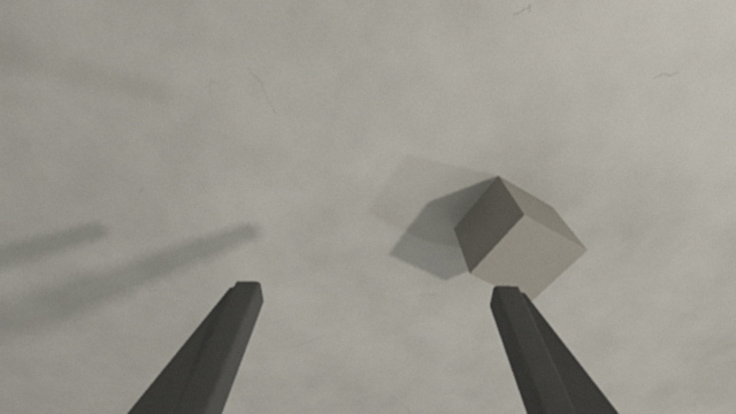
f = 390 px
### How far does the camera sit from the surface at 493,41? (Unit: cm) Just the number.
16.1

### Any idea how far the surface at 443,300 is from the surface at 390,254? (Unit: cm) Just the number.
4.8

### Who's farther from the camera here, the surface at 443,300 or the surface at 643,116?
surface at 443,300

### Ranking the surface at 676,409 and the block at 516,239 by distance from the camera, which comes out farther?
surface at 676,409

### Depth estimate for the surface at 109,380, please. (Unit: cm) Just the number.
27.1

### Tell me if the surface at 390,254 is farther away than the surface at 127,40.
Yes

